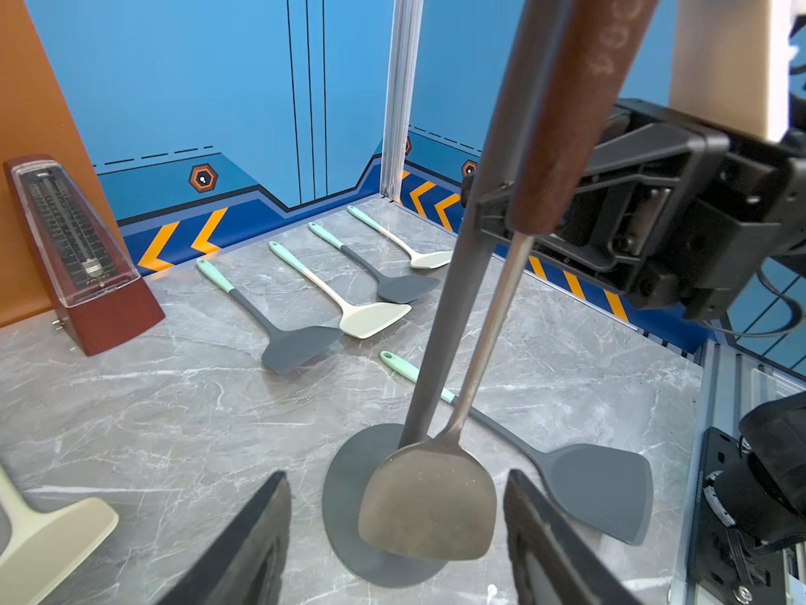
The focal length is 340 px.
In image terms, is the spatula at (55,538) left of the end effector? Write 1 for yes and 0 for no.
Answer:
1
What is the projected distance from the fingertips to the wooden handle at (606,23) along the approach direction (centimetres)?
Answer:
Roughly 3 cm.
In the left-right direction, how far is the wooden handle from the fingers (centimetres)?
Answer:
Right by 5 cm.
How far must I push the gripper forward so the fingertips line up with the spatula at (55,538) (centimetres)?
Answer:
Roughly 10 cm.
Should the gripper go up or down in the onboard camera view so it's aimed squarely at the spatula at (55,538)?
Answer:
Down.
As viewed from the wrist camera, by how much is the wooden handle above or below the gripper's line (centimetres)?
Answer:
Up by 11 cm.
